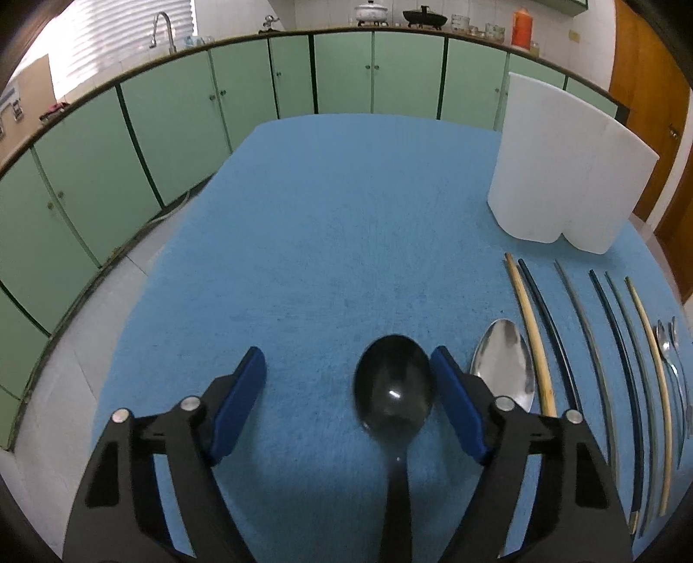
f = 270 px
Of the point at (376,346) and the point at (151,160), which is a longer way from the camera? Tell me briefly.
The point at (151,160) sits farther back.
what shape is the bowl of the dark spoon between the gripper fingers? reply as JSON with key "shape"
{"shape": "oval"}
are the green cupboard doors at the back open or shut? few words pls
they're shut
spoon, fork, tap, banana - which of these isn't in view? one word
banana
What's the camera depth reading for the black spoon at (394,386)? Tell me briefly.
The black spoon at (394,386) sits about 0.098 m away.
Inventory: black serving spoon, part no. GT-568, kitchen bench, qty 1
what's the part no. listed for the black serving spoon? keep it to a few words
GT-568
